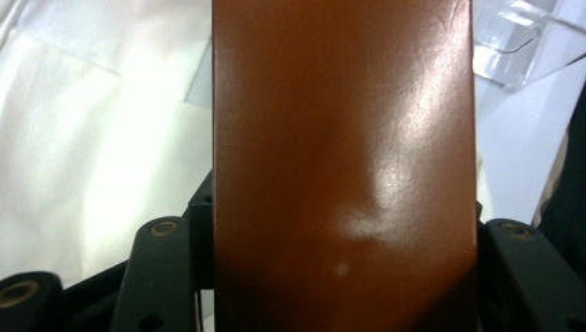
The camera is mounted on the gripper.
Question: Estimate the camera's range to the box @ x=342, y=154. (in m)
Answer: 0.068 m

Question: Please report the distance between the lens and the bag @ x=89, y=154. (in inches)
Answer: 8.6 in

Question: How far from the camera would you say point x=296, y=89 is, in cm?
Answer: 6.8 cm

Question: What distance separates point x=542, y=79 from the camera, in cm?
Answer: 23.6 cm

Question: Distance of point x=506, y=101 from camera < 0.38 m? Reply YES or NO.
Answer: YES

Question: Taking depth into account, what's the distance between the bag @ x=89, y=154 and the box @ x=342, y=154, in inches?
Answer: 8.7 in

